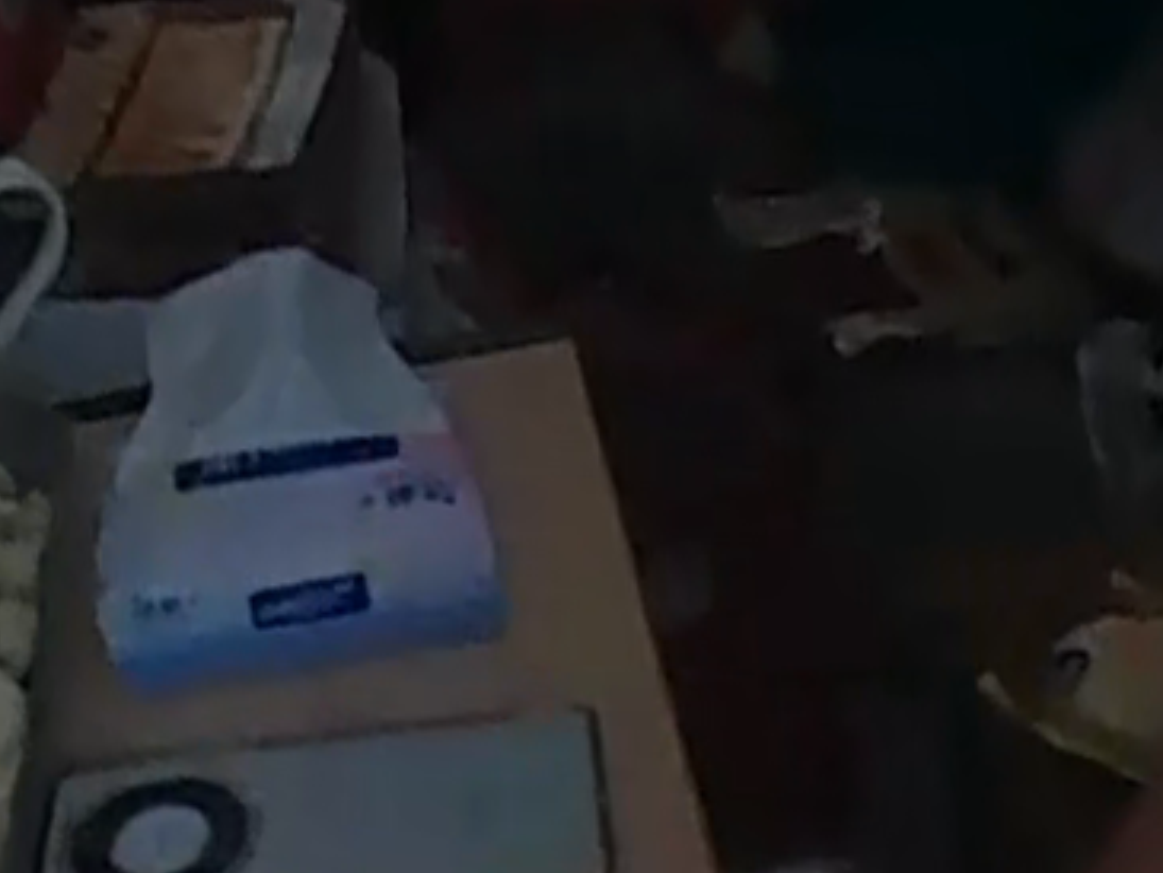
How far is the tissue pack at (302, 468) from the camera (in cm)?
72.1
